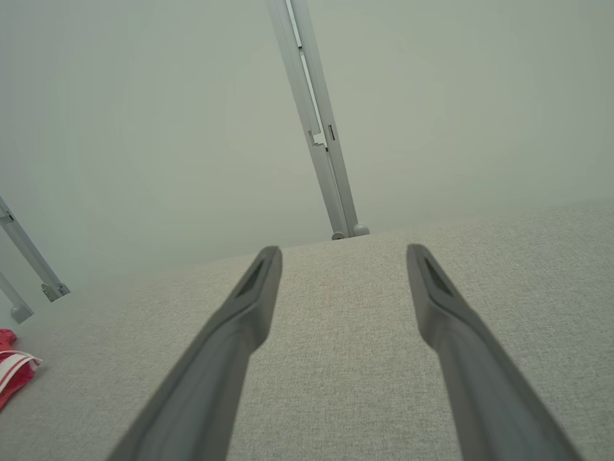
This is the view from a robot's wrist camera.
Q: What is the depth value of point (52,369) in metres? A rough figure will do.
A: 0.41
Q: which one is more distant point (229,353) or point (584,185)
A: point (584,185)
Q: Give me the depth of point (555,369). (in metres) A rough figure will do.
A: 0.21
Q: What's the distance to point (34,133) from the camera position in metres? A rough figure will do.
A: 0.87
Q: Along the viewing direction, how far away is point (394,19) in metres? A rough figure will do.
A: 0.60
